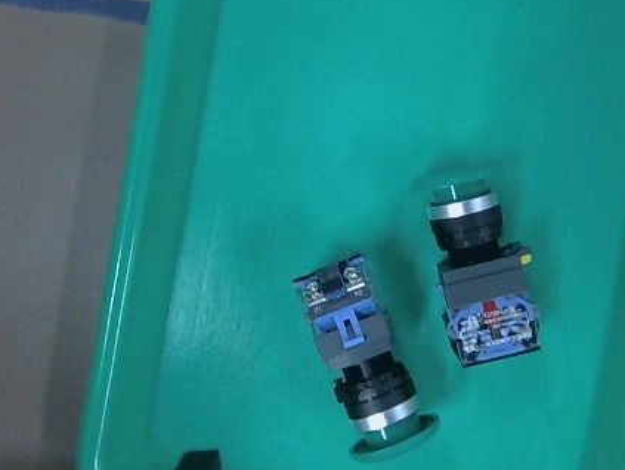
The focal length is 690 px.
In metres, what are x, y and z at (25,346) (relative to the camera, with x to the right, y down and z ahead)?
(-0.126, 0.049, 0.318)

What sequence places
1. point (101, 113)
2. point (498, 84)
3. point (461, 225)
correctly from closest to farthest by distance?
point (461, 225)
point (498, 84)
point (101, 113)

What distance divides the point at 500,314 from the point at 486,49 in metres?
0.112

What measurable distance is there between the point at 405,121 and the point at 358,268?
0.227 ft

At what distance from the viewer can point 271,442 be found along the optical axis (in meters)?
0.306

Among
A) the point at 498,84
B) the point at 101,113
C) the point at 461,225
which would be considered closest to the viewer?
the point at 461,225

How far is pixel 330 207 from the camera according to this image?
29.7cm

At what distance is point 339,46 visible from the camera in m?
0.292

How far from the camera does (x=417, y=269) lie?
0.295 meters

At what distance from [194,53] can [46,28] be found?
0.232 ft

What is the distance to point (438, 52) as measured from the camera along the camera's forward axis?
0.945 feet

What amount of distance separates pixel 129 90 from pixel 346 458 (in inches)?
7.33

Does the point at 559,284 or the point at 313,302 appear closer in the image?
the point at 313,302

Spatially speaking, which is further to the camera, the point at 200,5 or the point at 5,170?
the point at 5,170

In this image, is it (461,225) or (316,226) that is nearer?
(461,225)

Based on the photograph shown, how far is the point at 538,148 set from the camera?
0.286 m

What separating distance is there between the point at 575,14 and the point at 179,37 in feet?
0.542

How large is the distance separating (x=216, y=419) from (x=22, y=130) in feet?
0.498

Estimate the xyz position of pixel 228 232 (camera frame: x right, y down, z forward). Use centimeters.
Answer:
(-3.6, -0.1, 30.2)

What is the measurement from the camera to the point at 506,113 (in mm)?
286

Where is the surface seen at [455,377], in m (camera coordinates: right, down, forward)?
(0.062, 0.062, 0.296)

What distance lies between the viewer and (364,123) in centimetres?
29.3

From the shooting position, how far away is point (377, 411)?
10.37 inches
